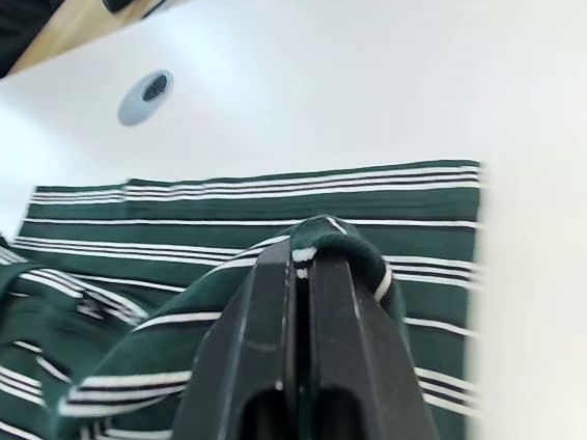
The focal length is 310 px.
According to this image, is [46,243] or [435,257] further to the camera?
[46,243]

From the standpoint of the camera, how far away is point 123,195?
0.228 metres

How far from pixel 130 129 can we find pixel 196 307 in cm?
23.8

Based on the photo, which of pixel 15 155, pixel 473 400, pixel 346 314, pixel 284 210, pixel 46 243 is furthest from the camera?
pixel 15 155

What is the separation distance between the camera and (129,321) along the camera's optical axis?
16.8 cm

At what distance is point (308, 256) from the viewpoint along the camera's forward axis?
79mm

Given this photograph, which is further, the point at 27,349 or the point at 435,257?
the point at 27,349

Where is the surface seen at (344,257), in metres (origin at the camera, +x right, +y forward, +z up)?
(0.013, 0.077, -0.009)

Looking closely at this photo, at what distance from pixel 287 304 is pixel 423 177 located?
105 millimetres

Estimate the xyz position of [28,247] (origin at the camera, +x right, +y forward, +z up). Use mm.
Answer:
(-211, 250, -22)

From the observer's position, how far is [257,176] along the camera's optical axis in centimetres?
18.5

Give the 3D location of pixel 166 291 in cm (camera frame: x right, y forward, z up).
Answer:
(-7.0, 17.3, -3.9)

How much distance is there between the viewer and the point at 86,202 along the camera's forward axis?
246mm

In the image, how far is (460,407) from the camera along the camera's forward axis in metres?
0.099

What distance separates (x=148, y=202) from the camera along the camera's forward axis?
0.212 meters

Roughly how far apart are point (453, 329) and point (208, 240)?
12.7 cm

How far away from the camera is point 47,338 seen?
0.584 ft

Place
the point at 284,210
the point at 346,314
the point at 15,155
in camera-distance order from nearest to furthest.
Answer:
the point at 346,314 → the point at 284,210 → the point at 15,155

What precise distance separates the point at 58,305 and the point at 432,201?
0.216 metres

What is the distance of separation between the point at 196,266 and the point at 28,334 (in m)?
0.117

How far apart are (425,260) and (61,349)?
0.644ft

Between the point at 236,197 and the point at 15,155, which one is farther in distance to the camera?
the point at 15,155

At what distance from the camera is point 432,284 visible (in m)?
0.118
